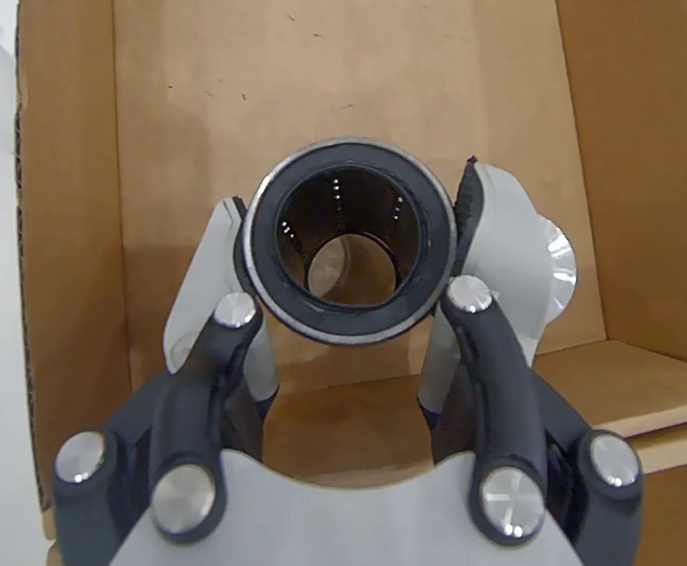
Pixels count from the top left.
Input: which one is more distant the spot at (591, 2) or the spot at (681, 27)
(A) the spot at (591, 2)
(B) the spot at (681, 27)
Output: A
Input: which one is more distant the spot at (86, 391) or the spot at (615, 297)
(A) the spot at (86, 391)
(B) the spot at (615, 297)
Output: B
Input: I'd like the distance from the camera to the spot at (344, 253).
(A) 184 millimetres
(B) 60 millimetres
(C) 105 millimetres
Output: A
